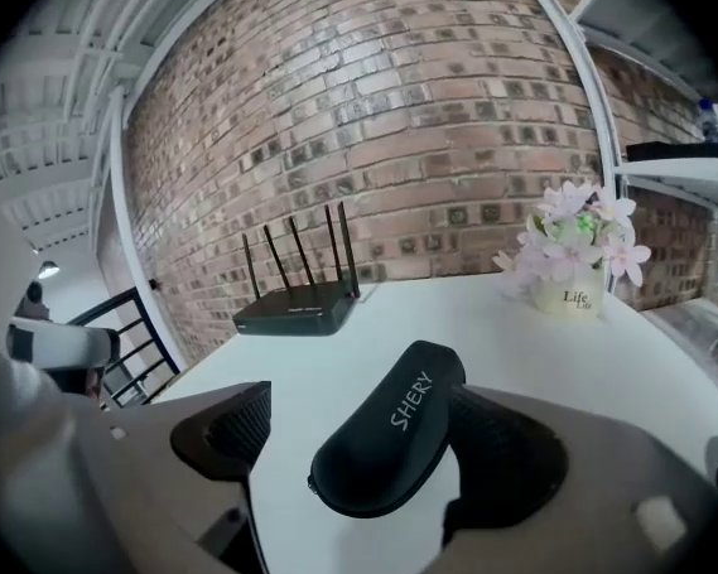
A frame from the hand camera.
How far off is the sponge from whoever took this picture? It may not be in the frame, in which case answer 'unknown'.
unknown

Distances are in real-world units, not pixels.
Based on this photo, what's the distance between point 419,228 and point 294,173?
approximately 36.9 centimetres

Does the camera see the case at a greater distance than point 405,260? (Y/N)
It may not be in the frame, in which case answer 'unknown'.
N

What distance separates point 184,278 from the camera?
approximately 82.5 centimetres

